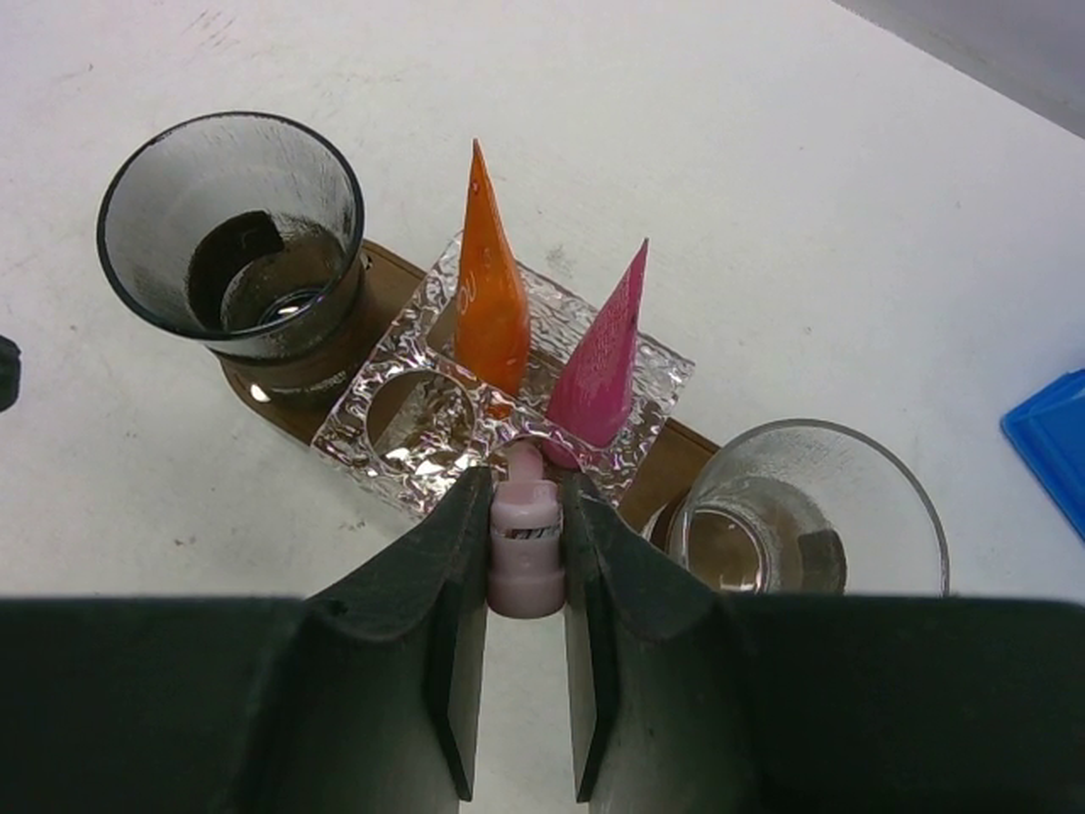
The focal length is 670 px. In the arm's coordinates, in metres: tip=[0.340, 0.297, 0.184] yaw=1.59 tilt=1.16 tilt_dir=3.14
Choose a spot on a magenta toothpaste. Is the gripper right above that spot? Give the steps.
Magenta toothpaste: at (602, 356)
Going straight down, the gripper lands at: (526, 488)
Error right in the image ≈ 0.022 m
Error up in the image ≈ 0.042 m
Image right, in the arm's axes = (cos(yaw), sin(yaw)) = (cos(1.59), sin(1.59)) = (-0.019, 1.000)
Image up, in the arm's axes = (-sin(yaw), cos(yaw)) = (-1.000, -0.019)
Move = error right × image right + error up × image up = 0.022 × (-0.019, 1.000) + 0.042 × (-1.000, -0.019) = (-0.042, 0.021) m
Goal = tip + move = (0.340, 0.297) + (-0.042, 0.021) = (0.298, 0.318) m
Length of the move = √((-0.042)² + 0.021²) = 0.047 m
Lined up (within 0.02 m)? 0.047 ≥ 0.02, so no
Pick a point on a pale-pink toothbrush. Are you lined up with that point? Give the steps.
Pale-pink toothbrush: at (528, 546)
Going straight down, the gripper lands at: (526, 488)
Error right in the image ≈ 0.000 m
Error up in the image ≈ -0.014 m
Image right, in the arm's axes = (cos(yaw), sin(yaw)) = (cos(1.59), sin(1.59)) = (-0.019, 1.000)
Image up, in the arm's axes = (-sin(yaw), cos(yaw)) = (-1.000, -0.019)
Move = error right × image right + error up × image up = 0.000 × (-0.019, 1.000) + (-0.014) × (-1.000, -0.019) = (0.014, 0.000) m
Goal = tip + move = (0.340, 0.297) + (0.014, 0.000) = (0.354, 0.297) m
Length of the move = √(0.014² + 0.000²) = 0.014 m
Lined up (within 0.02 m)? 0.014 < 0.02, so yes
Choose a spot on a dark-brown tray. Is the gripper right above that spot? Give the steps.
Dark-brown tray: at (678, 455)
Going straight down, the gripper lands at: (526, 488)
Error right in the image ≈ 0.078 m
Error up in the image ≈ 0.044 m
Image right, in the arm's axes = (cos(yaw), sin(yaw)) = (cos(1.59), sin(1.59)) = (-0.019, 1.000)
Image up, in the arm's axes = (-sin(yaw), cos(yaw)) = (-1.000, -0.019)
Move = error right × image right + error up × image up = 0.078 × (-0.019, 1.000) + 0.044 × (-1.000, -0.019) = (-0.045, 0.077) m
Goal = tip + move = (0.340, 0.297) + (-0.045, 0.077) = (0.295, 0.374) m
Length of the move = √((-0.045)² + 0.077²) = 0.089 m
Lined up (within 0.02 m)? 0.089 ≥ 0.02, so no
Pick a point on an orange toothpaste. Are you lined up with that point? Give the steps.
Orange toothpaste: at (490, 297)
Going straight down, the gripper lands at: (526, 488)
Error right in the image ≈ -0.010 m
Error up in the image ≈ 0.064 m
Image right, in the arm's axes = (cos(yaw), sin(yaw)) = (cos(1.59), sin(1.59)) = (-0.019, 1.000)
Image up, in the arm's axes = (-sin(yaw), cos(yaw)) = (-1.000, -0.019)
Move = error right × image right + error up × image up = -0.010 × (-0.019, 1.000) + 0.064 × (-1.000, -0.019) = (-0.064, -0.011) m
Goal = tip + move = (0.340, 0.297) + (-0.064, -0.011) = (0.276, 0.286) m
Length of the move = √((-0.064)² + (-0.011)²) = 0.065 m
Lined up (within 0.02 m)? 0.065 ≥ 0.02, so no
